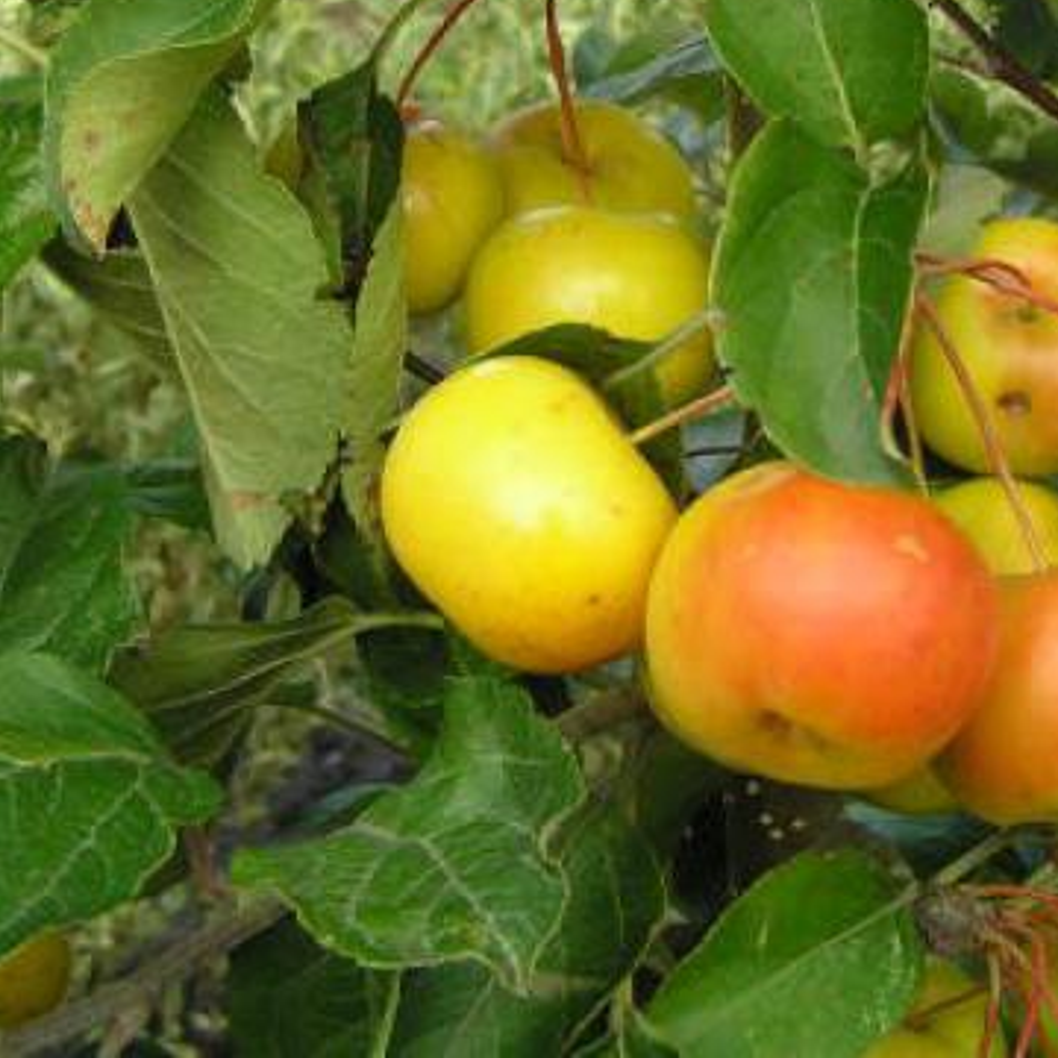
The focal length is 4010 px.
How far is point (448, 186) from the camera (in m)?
0.533
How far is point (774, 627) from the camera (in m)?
0.433
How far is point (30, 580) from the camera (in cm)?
53.4
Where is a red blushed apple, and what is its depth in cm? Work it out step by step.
Position in the image: (818, 627)
Edge pixels: (650, 601), (991, 656)
Span in the image = √((991 − 650)² + (656 − 601)²) = 345 px
True span ≈ 3.8 cm
Distance from the camera = focal length × true span / span in the image = 4010 × 3.8 / 345 = 44.2 cm
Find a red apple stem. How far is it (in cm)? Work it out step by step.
Position in the image: (985, 433)
Edge pixels: (915, 295), (1047, 571)
Span in the image = √((1047 − 915)² + (571 − 295)²) = 306 px
True span ≈ 3.6 cm
Distance from the camera = focal length × true span / span in the image = 4010 × 3.6 / 306 = 47.2 cm
